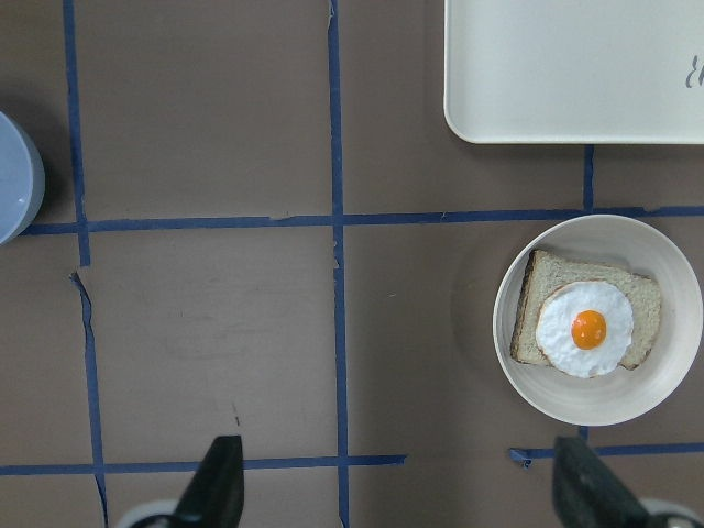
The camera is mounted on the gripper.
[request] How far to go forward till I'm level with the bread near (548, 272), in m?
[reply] The bread near (548, 272) is 0.316 m ahead.
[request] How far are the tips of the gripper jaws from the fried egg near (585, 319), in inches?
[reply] My estimate: 14.3 in.
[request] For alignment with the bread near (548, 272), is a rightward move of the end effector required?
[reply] Yes.
